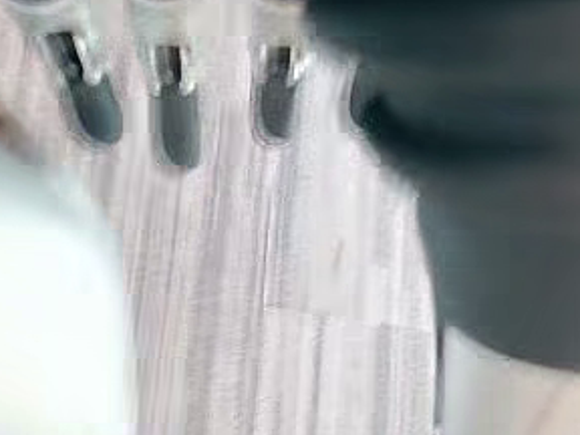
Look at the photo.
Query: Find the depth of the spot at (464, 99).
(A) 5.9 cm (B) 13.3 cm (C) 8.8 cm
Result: (A) 5.9 cm
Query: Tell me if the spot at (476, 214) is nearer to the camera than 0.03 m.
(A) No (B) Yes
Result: (A) No
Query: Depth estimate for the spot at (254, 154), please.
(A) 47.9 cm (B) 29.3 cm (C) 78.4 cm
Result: (C) 78.4 cm
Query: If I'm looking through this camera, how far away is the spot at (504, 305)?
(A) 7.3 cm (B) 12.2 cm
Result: (A) 7.3 cm
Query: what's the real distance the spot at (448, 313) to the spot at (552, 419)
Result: 2.0 cm
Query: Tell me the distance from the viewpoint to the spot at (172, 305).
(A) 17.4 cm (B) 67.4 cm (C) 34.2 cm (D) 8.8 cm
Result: (B) 67.4 cm
